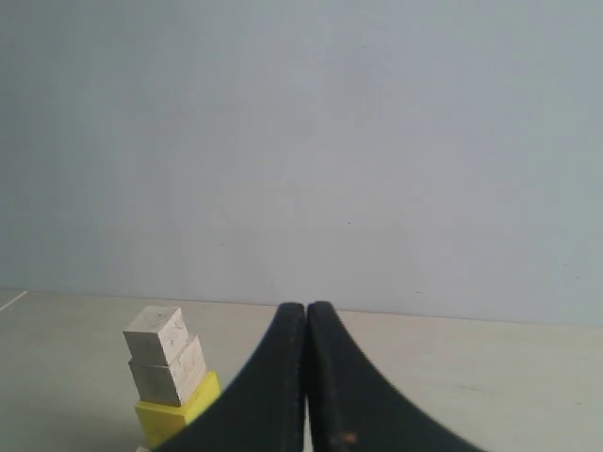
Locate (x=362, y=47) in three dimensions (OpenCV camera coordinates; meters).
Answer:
(0.077, -0.199, 0.579)

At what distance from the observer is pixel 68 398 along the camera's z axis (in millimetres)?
682

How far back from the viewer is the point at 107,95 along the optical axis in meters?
0.73

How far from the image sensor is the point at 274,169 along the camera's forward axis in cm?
68.9

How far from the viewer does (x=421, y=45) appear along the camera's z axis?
1.830 feet

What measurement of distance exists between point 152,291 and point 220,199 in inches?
10.81

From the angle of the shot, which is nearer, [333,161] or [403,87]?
[403,87]

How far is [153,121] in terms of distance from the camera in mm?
723

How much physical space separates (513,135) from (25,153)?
799 millimetres

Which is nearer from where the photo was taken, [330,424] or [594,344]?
[330,424]

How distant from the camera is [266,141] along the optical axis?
675mm

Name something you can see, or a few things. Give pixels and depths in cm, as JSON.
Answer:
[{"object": "small wood cube", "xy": [171, 375], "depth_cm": 42.9}, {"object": "yellow cube", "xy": [175, 414], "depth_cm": 44.3}, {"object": "top cube", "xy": [156, 334], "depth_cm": 41.0}]

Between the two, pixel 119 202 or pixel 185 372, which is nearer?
pixel 185 372

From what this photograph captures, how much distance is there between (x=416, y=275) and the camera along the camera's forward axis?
688 millimetres

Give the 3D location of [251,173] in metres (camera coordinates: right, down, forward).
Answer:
(-0.075, -0.052, 0.707)

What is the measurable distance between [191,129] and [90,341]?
1.340ft

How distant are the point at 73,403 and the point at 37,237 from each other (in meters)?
0.39

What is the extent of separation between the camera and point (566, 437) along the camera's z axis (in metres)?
0.50
